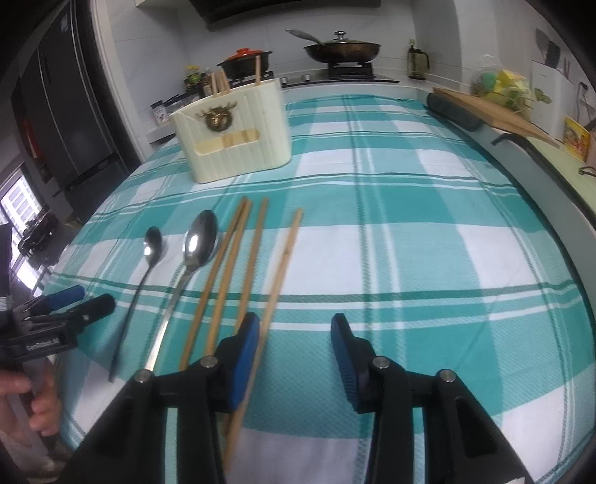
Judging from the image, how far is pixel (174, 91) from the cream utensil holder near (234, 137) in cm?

99.0

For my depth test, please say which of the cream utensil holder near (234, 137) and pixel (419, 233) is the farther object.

cream utensil holder near (234, 137)

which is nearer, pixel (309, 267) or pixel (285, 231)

pixel (309, 267)

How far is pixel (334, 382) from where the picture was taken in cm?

12.0

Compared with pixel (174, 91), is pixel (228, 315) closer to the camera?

yes

